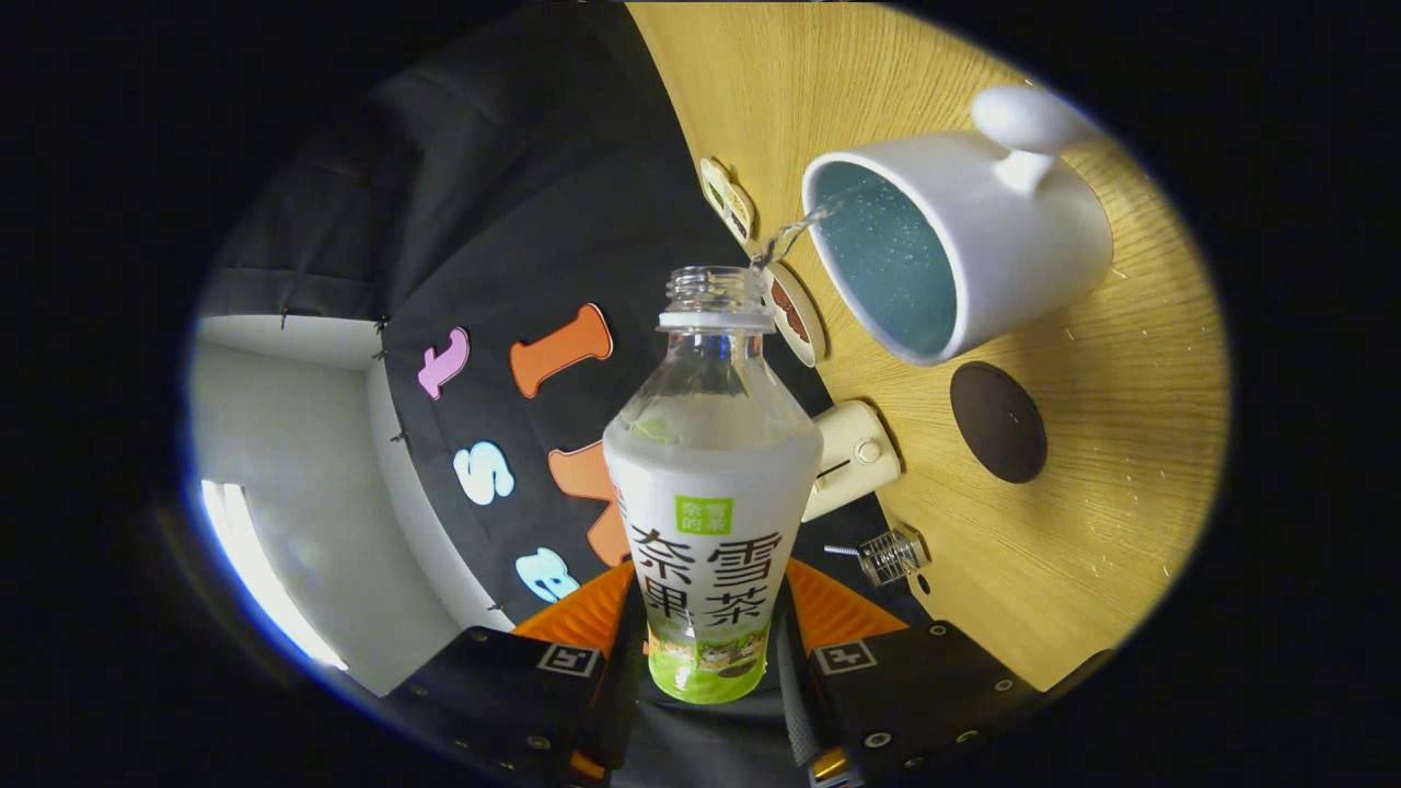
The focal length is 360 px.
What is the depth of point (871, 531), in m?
0.722
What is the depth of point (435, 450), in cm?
96.3
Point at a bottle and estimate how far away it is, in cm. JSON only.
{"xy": [713, 439], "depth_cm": 7.9}
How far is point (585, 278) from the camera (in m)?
0.815
